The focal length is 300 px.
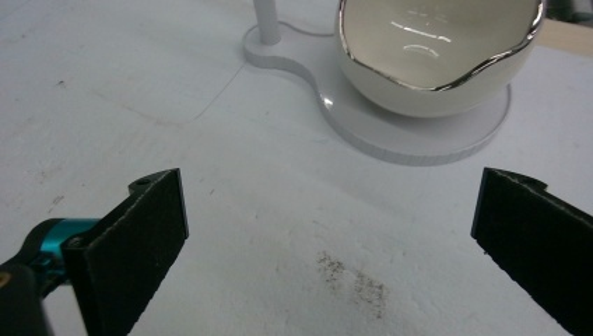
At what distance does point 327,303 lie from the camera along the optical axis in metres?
0.196

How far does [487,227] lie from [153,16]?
406mm

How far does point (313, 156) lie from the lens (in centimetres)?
25.3

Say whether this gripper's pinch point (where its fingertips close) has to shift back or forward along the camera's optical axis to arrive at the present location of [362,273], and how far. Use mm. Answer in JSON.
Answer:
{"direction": "forward", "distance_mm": 92}

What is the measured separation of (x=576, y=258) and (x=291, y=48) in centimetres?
27.9

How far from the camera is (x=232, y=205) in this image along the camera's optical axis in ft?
0.769

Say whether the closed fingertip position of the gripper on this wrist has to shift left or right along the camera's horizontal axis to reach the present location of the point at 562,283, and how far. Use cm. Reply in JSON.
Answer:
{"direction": "right", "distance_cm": 5.0}

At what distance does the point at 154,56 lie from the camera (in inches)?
12.67

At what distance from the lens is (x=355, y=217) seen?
0.736 feet

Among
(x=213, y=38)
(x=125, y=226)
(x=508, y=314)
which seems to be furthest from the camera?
(x=213, y=38)

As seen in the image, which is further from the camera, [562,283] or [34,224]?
[34,224]

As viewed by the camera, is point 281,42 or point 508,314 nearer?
point 508,314

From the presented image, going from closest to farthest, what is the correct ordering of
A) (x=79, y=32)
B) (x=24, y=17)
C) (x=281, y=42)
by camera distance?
(x=281, y=42) < (x=79, y=32) < (x=24, y=17)

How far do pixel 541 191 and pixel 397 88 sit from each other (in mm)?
136

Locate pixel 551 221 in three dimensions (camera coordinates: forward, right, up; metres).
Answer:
(0.069, 0.058, -0.012)

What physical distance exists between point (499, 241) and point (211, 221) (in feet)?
0.621

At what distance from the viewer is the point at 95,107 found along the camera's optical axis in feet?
0.959

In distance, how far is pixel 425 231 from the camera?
21.6 cm

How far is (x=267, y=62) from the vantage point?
299 millimetres

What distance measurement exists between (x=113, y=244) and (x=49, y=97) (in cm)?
33.2

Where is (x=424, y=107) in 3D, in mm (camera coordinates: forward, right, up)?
(205, 87, 42)

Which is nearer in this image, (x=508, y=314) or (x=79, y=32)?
(x=508, y=314)

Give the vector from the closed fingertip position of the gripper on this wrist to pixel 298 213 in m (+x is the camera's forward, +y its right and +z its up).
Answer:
(0.116, -0.007, -0.025)

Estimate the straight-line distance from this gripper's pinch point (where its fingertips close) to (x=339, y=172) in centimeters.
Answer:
13.4

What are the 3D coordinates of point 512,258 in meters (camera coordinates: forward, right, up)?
(0.079, 0.057, -0.024)

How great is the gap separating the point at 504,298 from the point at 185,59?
33.9 centimetres

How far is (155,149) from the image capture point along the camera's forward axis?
0.263 m
